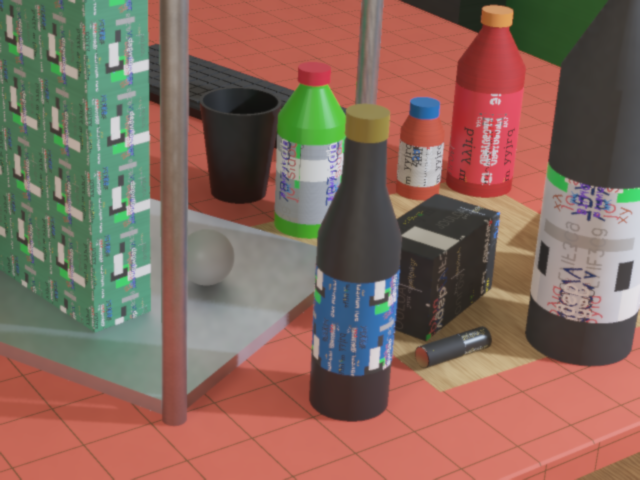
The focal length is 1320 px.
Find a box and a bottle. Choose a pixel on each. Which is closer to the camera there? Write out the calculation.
Box: at (443, 262), depth ≈ 105.8 cm
Bottle: at (486, 110), depth ≈ 130.1 cm
Depths: 105.8 < 130.1
Closer to the camera: box
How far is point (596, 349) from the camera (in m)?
1.045
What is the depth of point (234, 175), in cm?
128.3
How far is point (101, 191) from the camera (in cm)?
99.1
